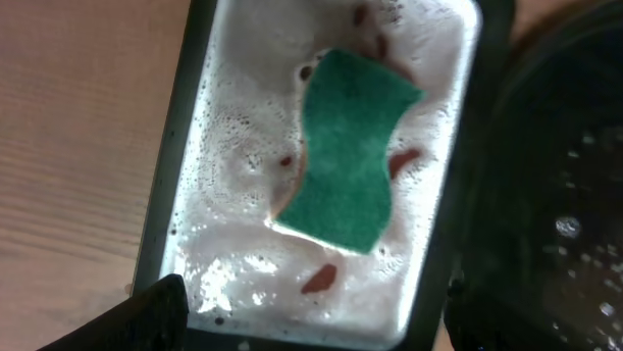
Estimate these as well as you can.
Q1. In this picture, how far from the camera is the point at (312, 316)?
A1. The camera sees the point at (312, 316) at a depth of 230 millimetres.

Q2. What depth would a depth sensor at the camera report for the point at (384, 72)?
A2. The camera is separated from the point at (384, 72) by 201 millimetres.

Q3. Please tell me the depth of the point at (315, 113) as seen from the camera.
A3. The point at (315, 113) sits 202 millimetres from the camera.

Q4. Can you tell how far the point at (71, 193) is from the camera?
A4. From where the picture was taken, the point at (71, 193) is about 213 millimetres away.

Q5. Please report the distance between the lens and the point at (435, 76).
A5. From the viewpoint of this photo, the point at (435, 76) is 230 millimetres away.

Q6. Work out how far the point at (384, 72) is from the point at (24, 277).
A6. Measured point to point, the point at (384, 72) and the point at (24, 277) are 261 millimetres apart.

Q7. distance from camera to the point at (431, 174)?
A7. The camera is separated from the point at (431, 174) by 234 millimetres.

